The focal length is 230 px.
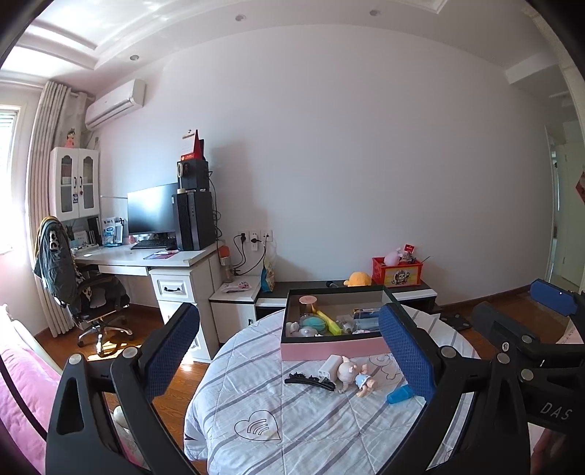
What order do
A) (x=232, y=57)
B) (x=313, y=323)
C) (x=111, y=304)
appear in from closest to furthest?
(x=313, y=323), (x=111, y=304), (x=232, y=57)

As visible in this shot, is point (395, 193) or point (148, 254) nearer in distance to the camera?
point (148, 254)

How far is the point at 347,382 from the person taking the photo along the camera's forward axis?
0.323 metres

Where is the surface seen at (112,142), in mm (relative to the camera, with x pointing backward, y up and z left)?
(-1640, 1015, 1805)

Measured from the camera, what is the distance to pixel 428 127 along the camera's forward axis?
140.1 centimetres

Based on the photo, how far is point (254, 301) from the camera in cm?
133.3

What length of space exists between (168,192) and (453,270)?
7.988 feet

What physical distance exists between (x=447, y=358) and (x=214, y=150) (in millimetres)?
1797

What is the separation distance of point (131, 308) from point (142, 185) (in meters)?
1.326

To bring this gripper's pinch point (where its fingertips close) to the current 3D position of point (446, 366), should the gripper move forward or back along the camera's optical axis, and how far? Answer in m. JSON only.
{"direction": "back", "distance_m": 0.075}

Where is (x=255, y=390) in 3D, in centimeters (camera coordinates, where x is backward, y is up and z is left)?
(-32.8, -26.3, 5.6)

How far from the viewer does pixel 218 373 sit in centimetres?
36.7

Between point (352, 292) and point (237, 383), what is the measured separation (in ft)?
1.350

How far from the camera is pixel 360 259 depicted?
1624 millimetres

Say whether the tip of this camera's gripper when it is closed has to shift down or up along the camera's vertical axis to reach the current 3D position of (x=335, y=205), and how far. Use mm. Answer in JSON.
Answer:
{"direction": "up", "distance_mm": 282}

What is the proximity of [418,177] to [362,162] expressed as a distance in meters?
0.474

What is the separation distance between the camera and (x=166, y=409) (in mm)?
845

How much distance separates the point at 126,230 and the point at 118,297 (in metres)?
0.686

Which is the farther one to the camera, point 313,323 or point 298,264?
point 298,264

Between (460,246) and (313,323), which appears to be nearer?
(313,323)

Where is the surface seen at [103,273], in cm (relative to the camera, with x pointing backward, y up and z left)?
(-126.0, -25.2, 138.2)

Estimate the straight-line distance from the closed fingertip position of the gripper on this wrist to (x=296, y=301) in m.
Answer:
0.508

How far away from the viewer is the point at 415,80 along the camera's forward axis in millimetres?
1328

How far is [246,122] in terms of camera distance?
1525mm

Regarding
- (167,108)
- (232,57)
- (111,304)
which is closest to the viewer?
(111,304)

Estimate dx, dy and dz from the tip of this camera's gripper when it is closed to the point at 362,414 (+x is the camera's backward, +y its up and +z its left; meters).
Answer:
(-0.126, -0.235, -0.116)

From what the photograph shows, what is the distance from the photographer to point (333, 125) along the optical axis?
58.34 inches
